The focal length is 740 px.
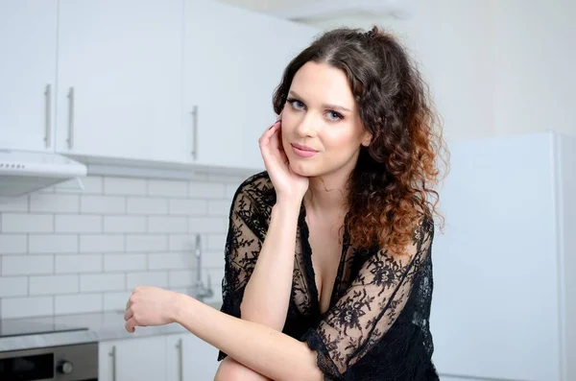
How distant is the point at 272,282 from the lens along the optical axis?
164 cm

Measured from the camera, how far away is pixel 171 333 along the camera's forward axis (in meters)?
3.01

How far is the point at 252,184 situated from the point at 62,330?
4.06 ft

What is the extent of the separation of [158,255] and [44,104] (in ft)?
3.26

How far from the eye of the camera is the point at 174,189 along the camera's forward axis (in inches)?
144

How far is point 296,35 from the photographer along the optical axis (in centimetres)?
379

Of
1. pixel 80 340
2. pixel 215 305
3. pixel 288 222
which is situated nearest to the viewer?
pixel 288 222

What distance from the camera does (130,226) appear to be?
3.49 meters

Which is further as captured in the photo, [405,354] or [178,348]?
[178,348]

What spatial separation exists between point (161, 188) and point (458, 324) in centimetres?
156

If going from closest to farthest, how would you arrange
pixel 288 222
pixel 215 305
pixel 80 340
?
pixel 288 222
pixel 80 340
pixel 215 305

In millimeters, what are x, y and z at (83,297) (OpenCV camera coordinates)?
(-924, 485, 3338)

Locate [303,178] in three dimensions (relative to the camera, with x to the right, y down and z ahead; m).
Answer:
(0.04, -0.03, 1.70)

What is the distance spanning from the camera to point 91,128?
9.97ft

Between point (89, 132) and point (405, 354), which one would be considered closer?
point (405, 354)

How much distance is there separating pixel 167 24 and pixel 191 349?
142 centimetres

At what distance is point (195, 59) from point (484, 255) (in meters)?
1.55

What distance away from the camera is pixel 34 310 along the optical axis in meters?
3.19

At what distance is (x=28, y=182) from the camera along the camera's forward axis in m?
2.94

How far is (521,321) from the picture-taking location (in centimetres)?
274

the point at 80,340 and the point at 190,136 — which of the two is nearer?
the point at 80,340

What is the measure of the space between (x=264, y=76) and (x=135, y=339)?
4.76 ft

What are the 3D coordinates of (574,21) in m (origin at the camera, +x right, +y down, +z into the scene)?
(1.35, -0.79, 3.48)
